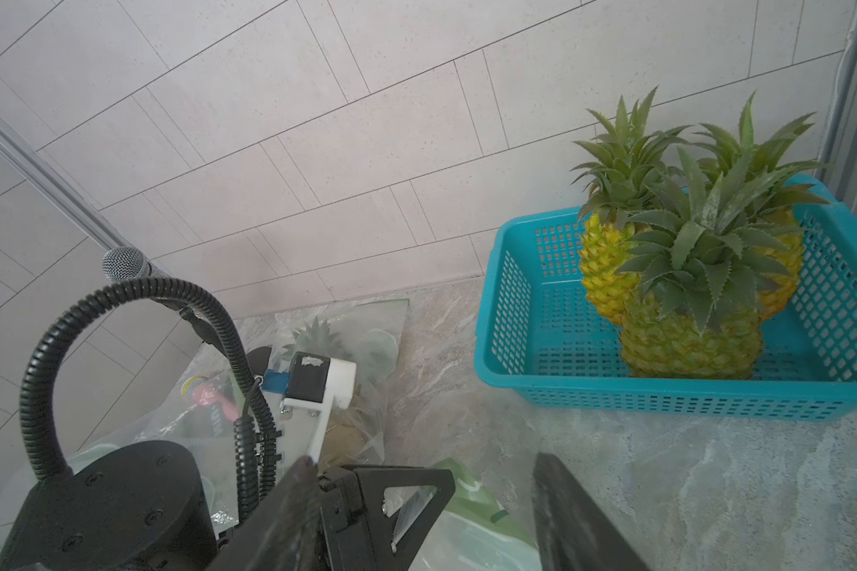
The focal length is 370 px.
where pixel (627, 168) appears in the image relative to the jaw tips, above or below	Above.
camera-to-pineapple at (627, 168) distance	362 mm.
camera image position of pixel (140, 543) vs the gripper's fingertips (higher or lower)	Lower.
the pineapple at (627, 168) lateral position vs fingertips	Right by 194 mm.
